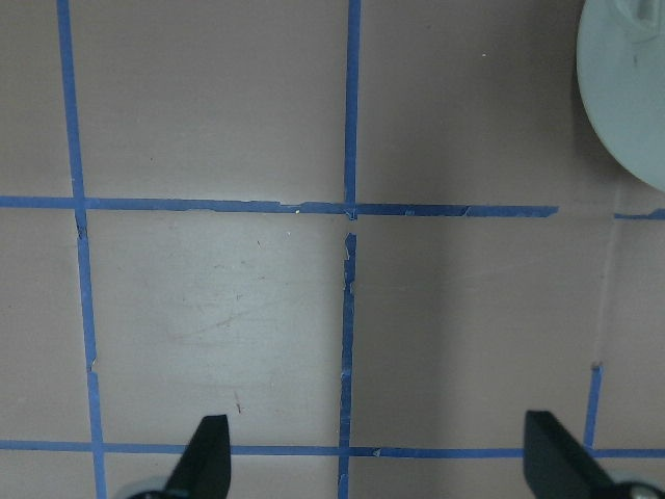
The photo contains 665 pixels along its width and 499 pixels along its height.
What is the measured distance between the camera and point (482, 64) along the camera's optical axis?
408 mm

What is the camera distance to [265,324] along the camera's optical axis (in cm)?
45.1

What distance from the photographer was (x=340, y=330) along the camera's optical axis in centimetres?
45.3

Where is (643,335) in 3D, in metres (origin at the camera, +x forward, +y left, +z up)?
(0.456, -0.293, -0.080)

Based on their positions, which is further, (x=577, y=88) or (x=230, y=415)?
(x=230, y=415)

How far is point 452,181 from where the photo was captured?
0.427m

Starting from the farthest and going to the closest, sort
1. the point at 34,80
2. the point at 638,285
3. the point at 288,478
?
the point at 288,478 > the point at 638,285 > the point at 34,80

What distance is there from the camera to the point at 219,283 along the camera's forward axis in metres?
0.443

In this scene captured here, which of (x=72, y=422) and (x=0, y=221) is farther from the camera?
(x=72, y=422)

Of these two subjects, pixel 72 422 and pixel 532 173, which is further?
pixel 72 422

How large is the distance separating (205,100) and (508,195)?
27.8 cm

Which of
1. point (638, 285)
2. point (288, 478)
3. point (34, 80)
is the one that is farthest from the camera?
point (288, 478)

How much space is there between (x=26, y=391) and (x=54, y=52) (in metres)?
0.314

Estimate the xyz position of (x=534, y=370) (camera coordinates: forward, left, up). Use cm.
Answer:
(46.2, -19.1, -11.4)

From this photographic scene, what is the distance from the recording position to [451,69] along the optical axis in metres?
0.409

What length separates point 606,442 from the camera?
1.567 feet

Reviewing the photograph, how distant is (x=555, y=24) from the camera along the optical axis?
0.403m

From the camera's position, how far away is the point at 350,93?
0.412 metres

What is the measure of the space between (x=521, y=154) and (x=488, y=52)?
0.298 ft

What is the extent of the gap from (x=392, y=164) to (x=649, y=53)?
210mm

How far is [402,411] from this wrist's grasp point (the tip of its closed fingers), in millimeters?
329

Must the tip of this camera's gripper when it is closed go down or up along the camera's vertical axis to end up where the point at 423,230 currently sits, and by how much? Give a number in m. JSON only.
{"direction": "up", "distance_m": 0.077}

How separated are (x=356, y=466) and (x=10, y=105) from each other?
457 millimetres

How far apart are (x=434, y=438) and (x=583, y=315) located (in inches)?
7.26

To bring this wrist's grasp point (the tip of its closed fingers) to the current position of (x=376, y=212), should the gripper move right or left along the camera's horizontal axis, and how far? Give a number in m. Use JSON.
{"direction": "right", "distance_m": 0.025}

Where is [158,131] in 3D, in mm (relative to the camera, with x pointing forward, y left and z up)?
(416, 153, 104)

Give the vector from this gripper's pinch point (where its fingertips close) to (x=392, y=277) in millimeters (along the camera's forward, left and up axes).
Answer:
(283, -40, 34)
